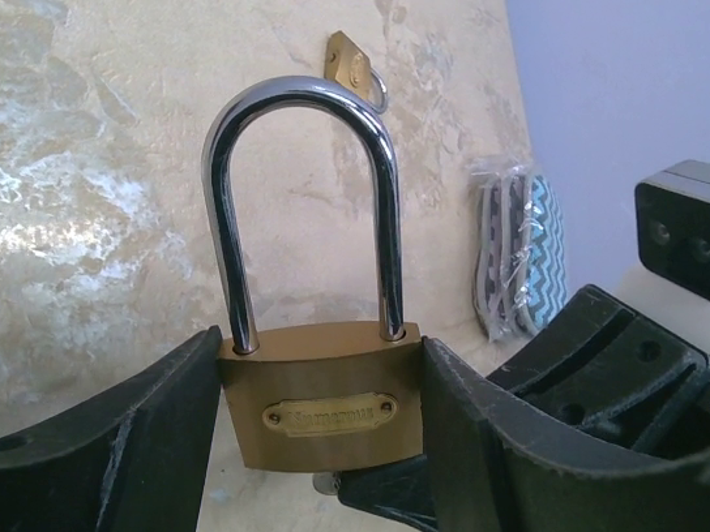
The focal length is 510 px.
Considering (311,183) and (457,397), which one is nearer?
(457,397)

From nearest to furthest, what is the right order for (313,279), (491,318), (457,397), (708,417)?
1. (457,397)
2. (708,417)
3. (313,279)
4. (491,318)

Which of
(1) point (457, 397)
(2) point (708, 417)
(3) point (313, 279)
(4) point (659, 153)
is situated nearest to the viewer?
(1) point (457, 397)

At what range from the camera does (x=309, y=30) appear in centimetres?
30.4

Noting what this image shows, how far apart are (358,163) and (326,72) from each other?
58 mm

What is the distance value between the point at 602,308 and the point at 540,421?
0.117m

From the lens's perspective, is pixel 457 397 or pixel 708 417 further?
pixel 708 417

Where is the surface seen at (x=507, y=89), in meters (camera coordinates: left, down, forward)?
(-0.173, -0.201, 0.580)

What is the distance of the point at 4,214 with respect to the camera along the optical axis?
164mm

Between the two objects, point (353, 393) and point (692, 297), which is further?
point (692, 297)

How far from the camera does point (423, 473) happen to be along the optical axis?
0.557ft

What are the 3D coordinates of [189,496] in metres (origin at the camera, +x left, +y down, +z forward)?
(0.040, 0.056, 0.121)

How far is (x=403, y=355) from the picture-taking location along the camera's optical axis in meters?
0.138

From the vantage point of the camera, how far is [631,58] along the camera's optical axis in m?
0.589

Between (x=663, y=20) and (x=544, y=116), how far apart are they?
156 mm

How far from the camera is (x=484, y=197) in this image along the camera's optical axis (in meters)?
0.450

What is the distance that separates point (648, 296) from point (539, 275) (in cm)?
21.8

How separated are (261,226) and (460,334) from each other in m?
0.218

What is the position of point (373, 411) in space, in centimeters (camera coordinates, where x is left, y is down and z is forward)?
(-0.5, 4.0, 13.9)

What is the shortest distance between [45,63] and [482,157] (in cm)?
35.7

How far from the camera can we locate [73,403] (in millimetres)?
173

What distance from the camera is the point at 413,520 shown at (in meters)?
0.172

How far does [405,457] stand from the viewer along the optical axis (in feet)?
0.476
